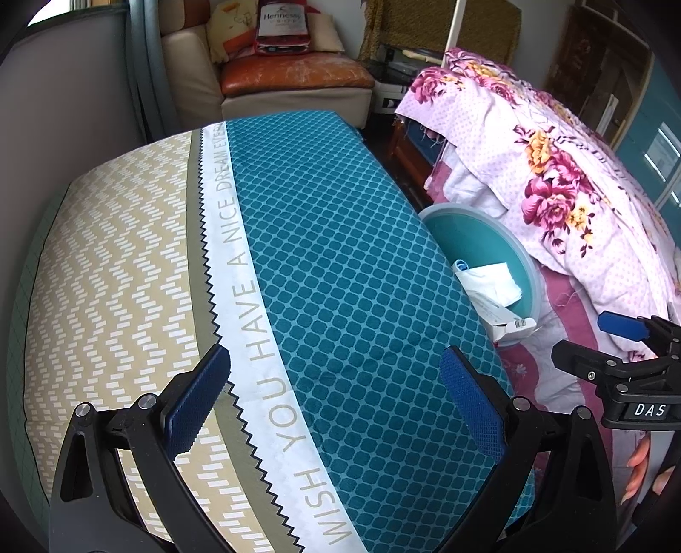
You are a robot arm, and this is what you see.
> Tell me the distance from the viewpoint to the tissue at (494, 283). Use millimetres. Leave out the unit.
377
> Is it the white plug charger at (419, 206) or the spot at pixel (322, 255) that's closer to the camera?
Can't see any white plug charger
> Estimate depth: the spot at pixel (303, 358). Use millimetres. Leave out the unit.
186
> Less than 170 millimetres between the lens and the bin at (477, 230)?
No
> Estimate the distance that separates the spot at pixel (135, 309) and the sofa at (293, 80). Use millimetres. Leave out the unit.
1014
